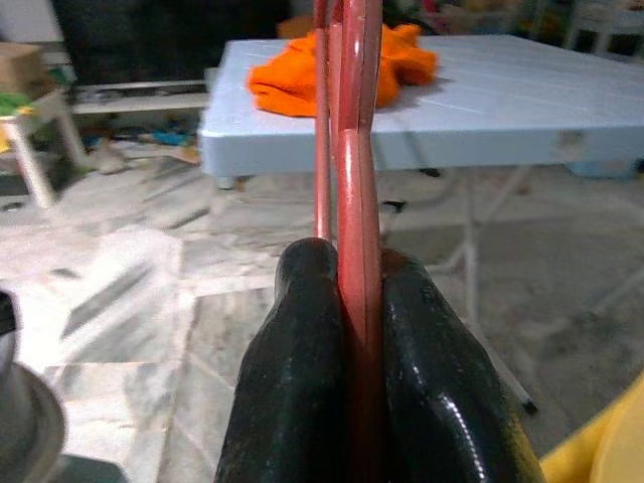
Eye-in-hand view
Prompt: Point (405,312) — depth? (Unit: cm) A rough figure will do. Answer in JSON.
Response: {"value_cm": 7}

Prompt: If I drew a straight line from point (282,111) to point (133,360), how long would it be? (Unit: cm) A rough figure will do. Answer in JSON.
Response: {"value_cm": 91}

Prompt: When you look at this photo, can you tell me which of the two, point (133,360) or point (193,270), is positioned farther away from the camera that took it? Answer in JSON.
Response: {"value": "point (193,270)"}

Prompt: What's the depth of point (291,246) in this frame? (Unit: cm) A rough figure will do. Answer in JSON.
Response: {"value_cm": 9}

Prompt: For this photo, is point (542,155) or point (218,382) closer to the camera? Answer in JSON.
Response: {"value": "point (542,155)"}

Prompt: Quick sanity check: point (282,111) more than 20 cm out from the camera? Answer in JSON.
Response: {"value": true}

